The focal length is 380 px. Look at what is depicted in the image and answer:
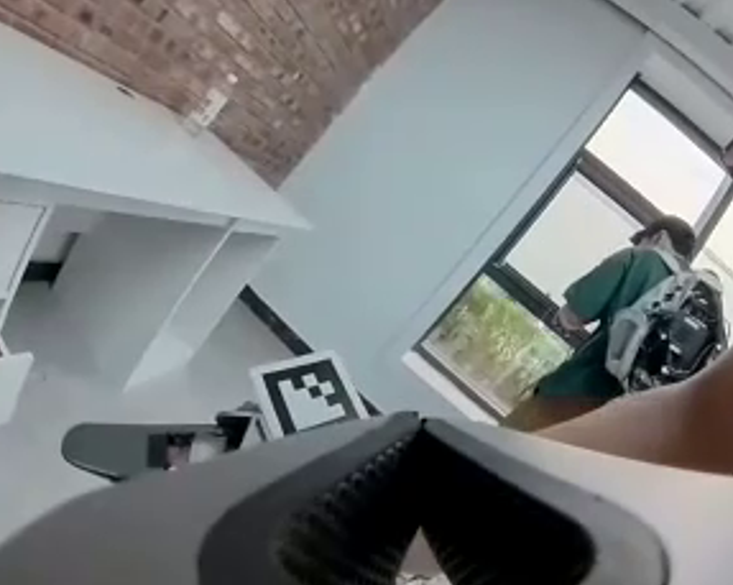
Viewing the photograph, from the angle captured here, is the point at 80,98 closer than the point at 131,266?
Yes

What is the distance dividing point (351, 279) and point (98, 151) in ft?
5.324

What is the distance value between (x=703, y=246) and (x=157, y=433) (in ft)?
9.640

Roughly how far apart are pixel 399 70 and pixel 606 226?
1.612 m

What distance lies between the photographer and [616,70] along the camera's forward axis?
1691mm

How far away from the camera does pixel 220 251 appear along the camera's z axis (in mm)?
1343

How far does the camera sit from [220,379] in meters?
1.631

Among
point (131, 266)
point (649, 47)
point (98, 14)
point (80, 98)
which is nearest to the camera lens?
point (80, 98)

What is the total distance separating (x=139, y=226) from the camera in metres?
1.108

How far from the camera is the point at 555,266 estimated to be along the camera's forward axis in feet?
7.197

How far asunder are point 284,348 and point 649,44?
2858 mm

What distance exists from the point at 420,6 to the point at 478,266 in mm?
1531

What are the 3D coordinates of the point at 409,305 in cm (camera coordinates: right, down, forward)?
(23.2, 7.1, 207.6)

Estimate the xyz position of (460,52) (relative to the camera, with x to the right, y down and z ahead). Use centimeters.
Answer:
(52.4, -138.6, 190.5)

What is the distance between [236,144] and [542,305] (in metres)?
1.927

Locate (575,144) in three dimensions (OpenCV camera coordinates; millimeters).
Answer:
(1135, -793, 1792)

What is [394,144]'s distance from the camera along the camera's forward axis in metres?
2.039

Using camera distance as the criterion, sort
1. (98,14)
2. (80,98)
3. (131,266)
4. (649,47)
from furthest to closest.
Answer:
(649,47)
(131,266)
(98,14)
(80,98)

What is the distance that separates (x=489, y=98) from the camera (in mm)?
1888

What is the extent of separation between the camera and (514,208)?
1902 millimetres

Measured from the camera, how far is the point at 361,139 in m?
2.086

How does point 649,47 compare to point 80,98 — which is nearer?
point 80,98

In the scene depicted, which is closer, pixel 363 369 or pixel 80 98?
pixel 80 98
